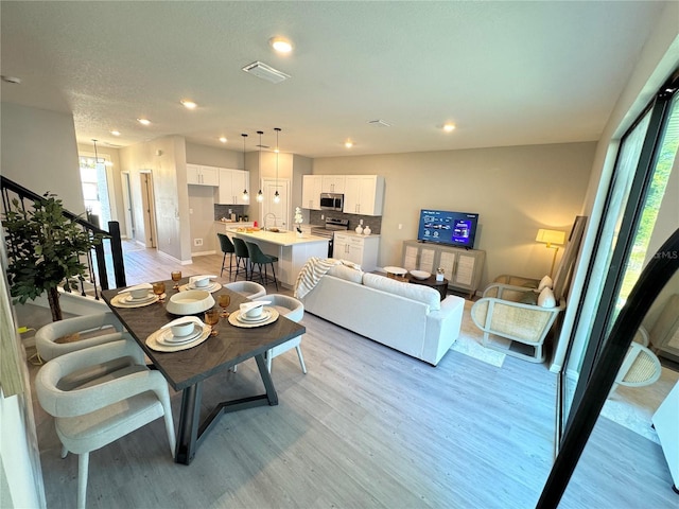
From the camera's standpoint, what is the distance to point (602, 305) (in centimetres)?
204

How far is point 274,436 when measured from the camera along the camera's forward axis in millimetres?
1922

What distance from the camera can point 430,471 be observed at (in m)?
1.74

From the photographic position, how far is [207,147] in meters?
6.61

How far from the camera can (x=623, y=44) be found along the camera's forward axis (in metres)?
1.67

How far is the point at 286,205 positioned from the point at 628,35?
6369 mm

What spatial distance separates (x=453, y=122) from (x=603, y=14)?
202 cm

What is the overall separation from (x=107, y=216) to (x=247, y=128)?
20.5 ft

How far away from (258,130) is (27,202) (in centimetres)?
334

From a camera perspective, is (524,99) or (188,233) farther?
(188,233)

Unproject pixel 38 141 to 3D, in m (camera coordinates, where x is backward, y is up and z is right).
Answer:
(-3.96, 1.61, -4.28)

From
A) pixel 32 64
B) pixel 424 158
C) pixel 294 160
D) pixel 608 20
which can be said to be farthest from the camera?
pixel 294 160

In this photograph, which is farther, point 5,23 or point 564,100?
point 564,100

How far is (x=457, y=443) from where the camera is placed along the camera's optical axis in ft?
6.38

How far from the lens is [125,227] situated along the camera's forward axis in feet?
27.0

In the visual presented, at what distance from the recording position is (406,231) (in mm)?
6062

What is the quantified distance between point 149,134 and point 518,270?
287 inches

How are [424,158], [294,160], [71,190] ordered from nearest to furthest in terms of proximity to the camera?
[71,190], [424,158], [294,160]

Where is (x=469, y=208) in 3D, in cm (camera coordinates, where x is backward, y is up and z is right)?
(-516, 86, 241)

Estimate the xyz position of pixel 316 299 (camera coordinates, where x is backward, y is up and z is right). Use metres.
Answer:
(-3.65, -0.59, -0.30)

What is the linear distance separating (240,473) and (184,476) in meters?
0.32

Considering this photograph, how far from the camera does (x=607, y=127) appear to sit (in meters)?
2.93
